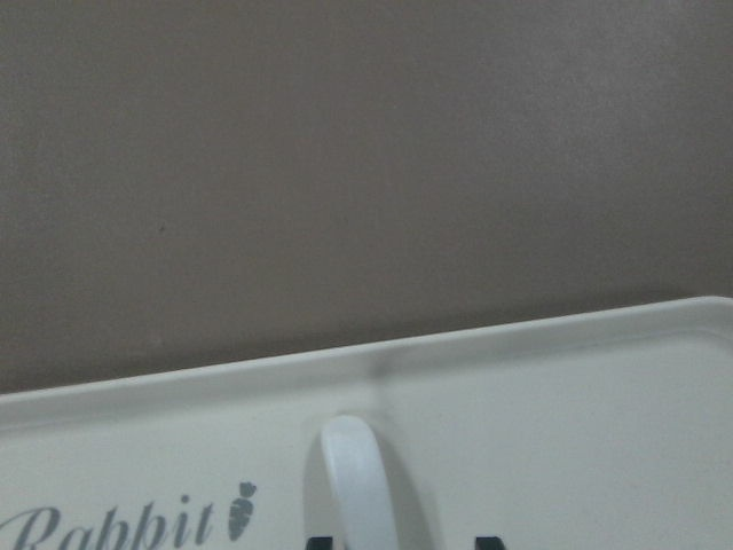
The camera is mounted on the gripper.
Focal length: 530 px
Q: Is point 702,260 nearer the camera than point 24,414 is? (yes/no)
A: No
Q: What depth does the camera see point 410,320 at in millimeters? A rough figure will do.
A: 189 mm
Q: Report the depth value at point 341,254. Give it in millimeters. A rough figure will do.
A: 195 mm
Q: Would point 501,424 be more than 100 mm from the camera in this shot? (yes/no)
A: Yes
Q: Distance from point 341,254 to point 716,482 in millimeters? A rough figure will do.
A: 148 mm
Q: Please report the distance between the lens and point 716,482. Give it in millimeters. A rough figure will do.
A: 175 mm
